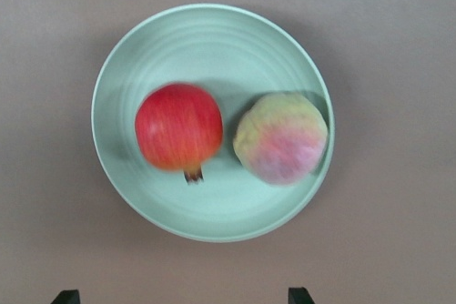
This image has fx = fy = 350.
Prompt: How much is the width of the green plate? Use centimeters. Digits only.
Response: 23.0

